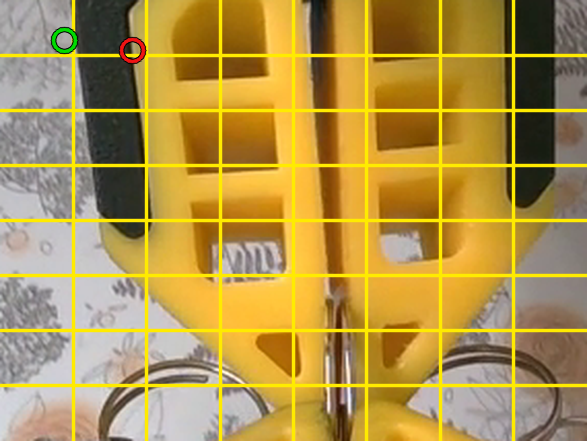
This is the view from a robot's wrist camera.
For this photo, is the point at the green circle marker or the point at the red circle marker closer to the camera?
the point at the red circle marker

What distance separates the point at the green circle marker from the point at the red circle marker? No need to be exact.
roughly 0.35 meters

